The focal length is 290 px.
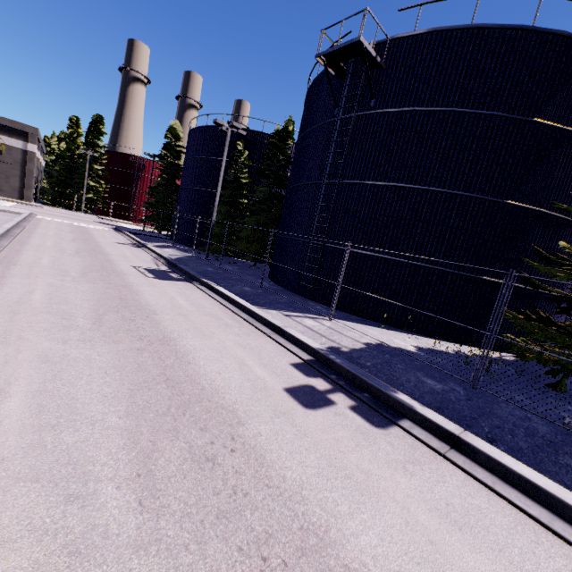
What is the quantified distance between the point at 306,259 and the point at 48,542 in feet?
43.8

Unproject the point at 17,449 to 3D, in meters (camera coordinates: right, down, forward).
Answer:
(-2.86, 1.74, 3.04)

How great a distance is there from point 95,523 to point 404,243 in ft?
41.3

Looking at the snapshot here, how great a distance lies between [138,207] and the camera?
179 feet

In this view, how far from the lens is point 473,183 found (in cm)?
1145

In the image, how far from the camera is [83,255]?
46.3ft

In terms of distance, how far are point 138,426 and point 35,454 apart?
1.01m

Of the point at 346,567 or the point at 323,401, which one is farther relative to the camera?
the point at 323,401

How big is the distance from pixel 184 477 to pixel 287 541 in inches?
49.1

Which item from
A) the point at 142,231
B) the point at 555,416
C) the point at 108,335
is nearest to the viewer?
the point at 108,335

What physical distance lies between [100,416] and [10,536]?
5.01 feet

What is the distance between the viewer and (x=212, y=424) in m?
4.10

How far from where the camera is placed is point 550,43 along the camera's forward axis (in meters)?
10.6

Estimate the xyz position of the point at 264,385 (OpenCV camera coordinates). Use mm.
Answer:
(-420, 1910, 5480)

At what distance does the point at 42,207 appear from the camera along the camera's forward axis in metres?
42.1

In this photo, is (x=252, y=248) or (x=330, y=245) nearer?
(x=330, y=245)

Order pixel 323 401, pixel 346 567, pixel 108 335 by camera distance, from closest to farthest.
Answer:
pixel 346 567
pixel 323 401
pixel 108 335

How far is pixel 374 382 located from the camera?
19.8 ft

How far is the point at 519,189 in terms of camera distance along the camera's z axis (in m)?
11.3

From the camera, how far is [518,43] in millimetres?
10688

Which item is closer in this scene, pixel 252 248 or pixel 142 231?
pixel 252 248

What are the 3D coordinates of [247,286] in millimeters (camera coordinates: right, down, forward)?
(-2043, 23, 15031)

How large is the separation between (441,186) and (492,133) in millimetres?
2533
